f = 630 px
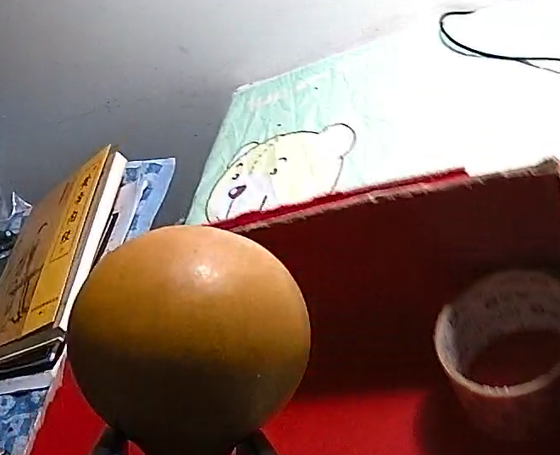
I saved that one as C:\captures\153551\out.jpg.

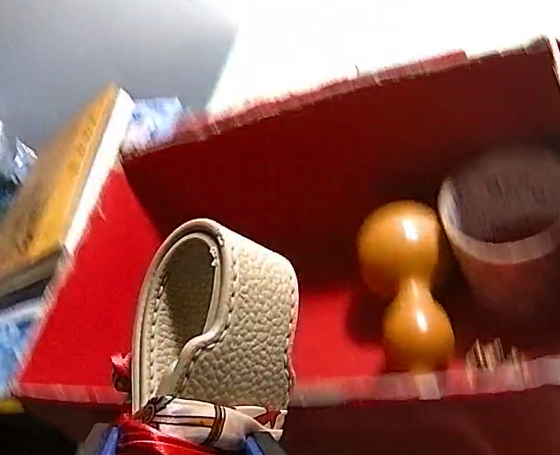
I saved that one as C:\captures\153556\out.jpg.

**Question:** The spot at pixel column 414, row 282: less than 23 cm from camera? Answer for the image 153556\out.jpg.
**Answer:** No.

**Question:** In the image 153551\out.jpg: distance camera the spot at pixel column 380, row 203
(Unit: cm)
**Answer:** Approximately 32.2 cm.

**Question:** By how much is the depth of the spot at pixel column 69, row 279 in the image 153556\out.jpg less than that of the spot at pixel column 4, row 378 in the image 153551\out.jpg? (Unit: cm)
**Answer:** 26.4 cm.

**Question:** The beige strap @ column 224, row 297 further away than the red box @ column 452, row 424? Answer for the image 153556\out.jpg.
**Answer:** No.

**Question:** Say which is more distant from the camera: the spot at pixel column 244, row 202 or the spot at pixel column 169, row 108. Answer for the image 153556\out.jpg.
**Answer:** The spot at pixel column 169, row 108.

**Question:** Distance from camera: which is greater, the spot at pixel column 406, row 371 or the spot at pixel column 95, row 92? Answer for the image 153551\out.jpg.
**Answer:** The spot at pixel column 95, row 92.

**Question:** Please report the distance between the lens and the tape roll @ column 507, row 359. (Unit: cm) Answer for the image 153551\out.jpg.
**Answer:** Approximately 36.3 cm.

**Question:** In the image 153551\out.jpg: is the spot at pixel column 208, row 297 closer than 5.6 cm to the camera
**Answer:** No.

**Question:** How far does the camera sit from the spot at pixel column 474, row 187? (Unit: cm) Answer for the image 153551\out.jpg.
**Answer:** Approximately 30.1 cm.

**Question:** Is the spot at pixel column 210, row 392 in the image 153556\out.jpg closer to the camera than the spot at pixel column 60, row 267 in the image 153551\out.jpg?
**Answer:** Yes.

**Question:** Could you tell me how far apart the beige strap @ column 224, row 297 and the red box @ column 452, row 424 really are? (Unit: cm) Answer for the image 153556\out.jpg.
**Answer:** Approximately 12.2 cm.

